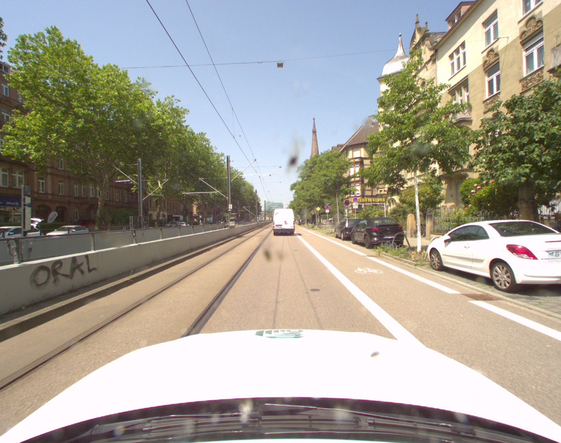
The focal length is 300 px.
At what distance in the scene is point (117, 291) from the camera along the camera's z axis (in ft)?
21.5

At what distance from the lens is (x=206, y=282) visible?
7.29 m

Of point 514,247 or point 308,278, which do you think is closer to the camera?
point 514,247

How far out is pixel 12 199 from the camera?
3310 centimetres

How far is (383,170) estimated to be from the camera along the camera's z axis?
35.1 feet

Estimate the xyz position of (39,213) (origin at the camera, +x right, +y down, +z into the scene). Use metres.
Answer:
(-32.91, -1.10, 39.53)

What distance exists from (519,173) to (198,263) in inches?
429

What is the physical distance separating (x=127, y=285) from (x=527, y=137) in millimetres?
12212

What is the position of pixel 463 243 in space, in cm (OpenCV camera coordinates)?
(444, 53, 726)

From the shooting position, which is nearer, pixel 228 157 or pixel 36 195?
pixel 228 157

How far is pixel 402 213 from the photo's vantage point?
22.0 metres

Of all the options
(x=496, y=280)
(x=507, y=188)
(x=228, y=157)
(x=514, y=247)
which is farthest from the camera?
(x=228, y=157)

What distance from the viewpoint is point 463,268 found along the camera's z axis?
24.0ft

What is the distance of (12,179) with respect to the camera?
114 feet

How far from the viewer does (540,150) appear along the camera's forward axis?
9.20 metres

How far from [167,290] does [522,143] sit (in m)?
11.5

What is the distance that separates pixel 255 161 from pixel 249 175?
135 cm

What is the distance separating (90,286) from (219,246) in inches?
449

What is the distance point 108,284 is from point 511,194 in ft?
45.0

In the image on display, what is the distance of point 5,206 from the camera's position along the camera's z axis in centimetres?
3220

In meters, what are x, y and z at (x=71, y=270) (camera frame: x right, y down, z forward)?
(-4.23, 0.98, 5.89)

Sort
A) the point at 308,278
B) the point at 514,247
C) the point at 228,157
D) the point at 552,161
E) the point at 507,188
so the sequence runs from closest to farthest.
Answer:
the point at 514,247 < the point at 308,278 < the point at 552,161 < the point at 507,188 < the point at 228,157

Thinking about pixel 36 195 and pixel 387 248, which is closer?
pixel 387 248
